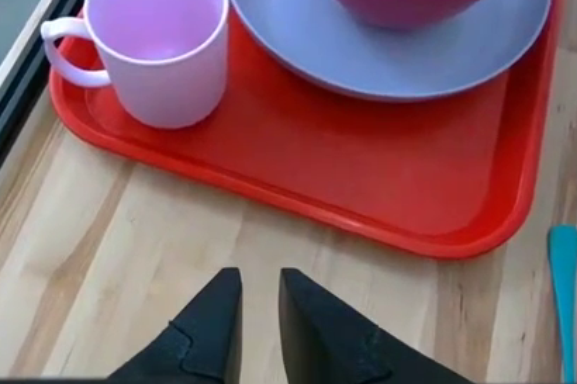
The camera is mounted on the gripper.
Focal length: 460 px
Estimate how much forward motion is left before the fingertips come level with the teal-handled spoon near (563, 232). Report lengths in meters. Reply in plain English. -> 0.192 metres more.
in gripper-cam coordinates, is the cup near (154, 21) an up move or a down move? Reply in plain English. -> Up, in the camera frame.
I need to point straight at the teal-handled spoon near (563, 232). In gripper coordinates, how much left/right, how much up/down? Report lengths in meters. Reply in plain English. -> You'd move 0.223 metres right and 0.063 metres down.
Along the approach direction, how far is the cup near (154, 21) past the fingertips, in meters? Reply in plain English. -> Approx. 0.245 metres.
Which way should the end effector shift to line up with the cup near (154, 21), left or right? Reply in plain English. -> From what I can see, left.
